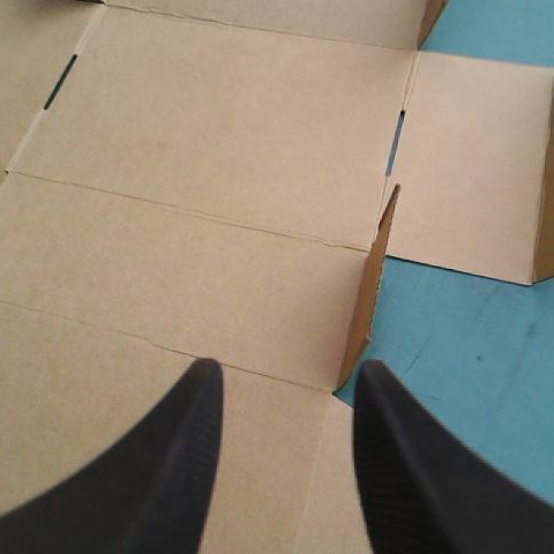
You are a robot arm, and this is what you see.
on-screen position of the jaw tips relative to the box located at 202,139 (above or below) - Below
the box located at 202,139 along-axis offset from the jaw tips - 33 cm
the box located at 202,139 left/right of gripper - Left
